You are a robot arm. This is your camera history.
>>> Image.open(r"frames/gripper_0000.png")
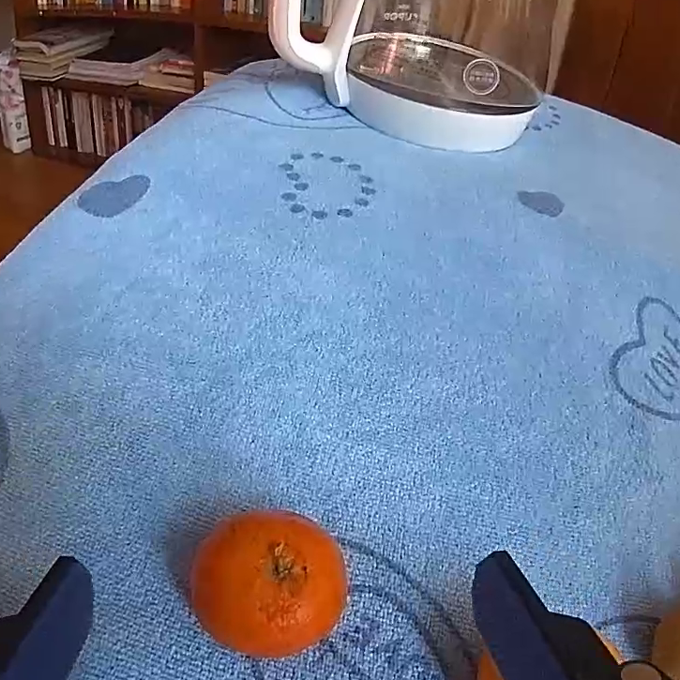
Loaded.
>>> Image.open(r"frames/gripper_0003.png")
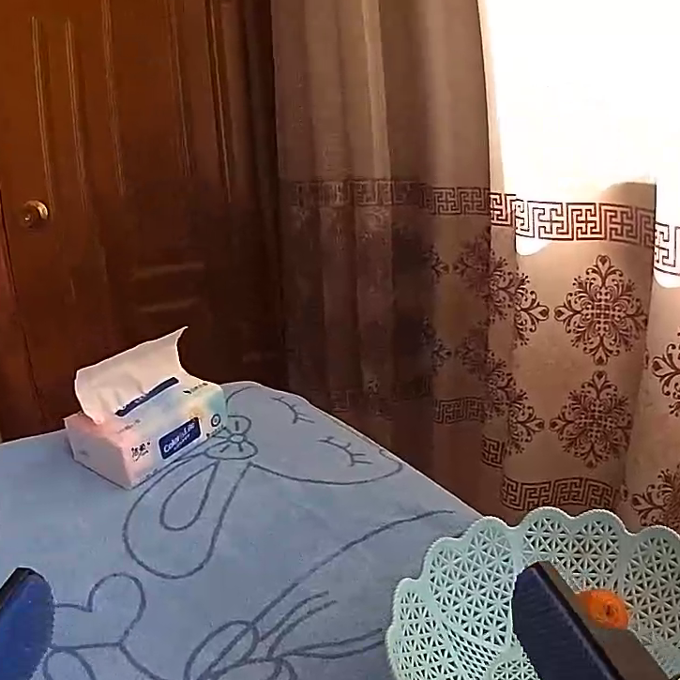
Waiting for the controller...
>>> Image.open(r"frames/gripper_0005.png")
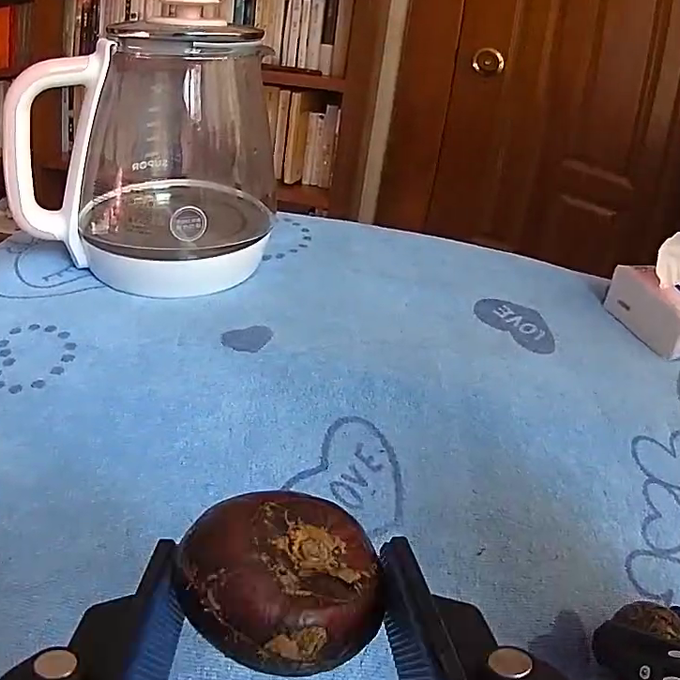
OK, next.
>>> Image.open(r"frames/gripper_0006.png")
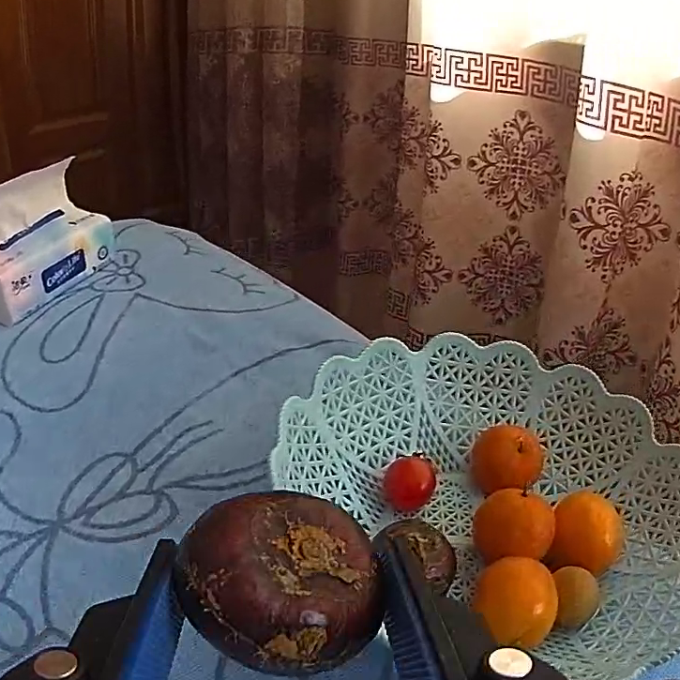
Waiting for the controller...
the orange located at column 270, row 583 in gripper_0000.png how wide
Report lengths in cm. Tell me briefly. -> For the orange located at column 270, row 583 in gripper_0000.png, the width is 3.9 cm.
